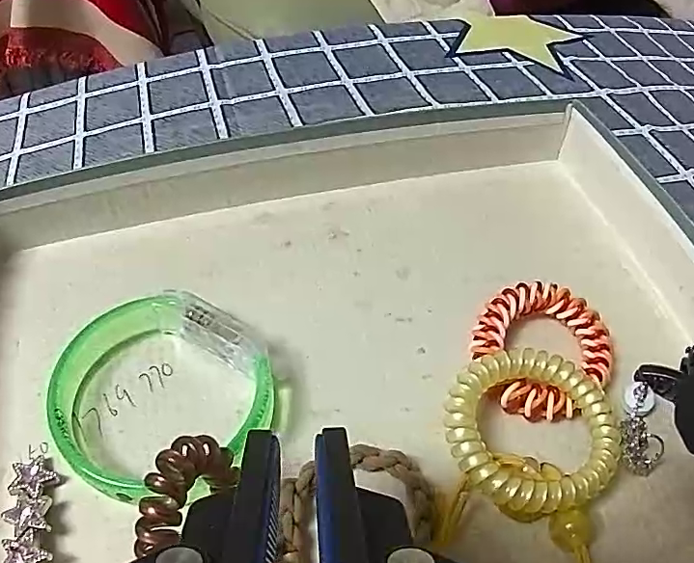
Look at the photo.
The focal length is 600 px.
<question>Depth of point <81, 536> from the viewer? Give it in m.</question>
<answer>approximately 0.156 m</answer>
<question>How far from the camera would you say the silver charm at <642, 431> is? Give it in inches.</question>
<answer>approximately 7.2 in</answer>
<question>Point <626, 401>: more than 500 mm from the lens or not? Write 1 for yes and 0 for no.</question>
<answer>0</answer>
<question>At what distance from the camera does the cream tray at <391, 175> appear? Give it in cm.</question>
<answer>approximately 27.0 cm</answer>
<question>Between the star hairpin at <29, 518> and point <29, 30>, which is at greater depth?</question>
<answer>point <29, 30></answer>
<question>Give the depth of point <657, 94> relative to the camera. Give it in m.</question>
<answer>approximately 0.355 m</answer>
